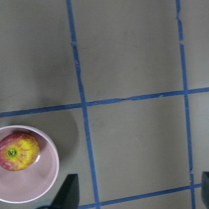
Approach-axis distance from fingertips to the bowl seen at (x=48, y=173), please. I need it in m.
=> The bowl seen at (x=48, y=173) is 0.252 m ahead.
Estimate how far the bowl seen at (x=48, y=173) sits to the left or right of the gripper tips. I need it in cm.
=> About 16.9 cm left, I think.
